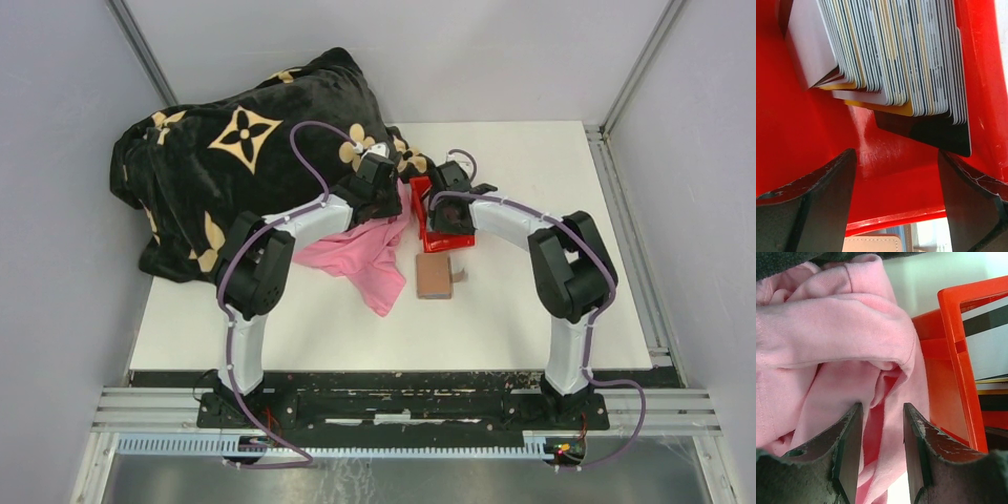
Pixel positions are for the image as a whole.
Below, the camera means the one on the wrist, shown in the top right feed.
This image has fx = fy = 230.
**the bin located at (756, 105) less than 2 inches from the end effector fingertips
True or false?**
False

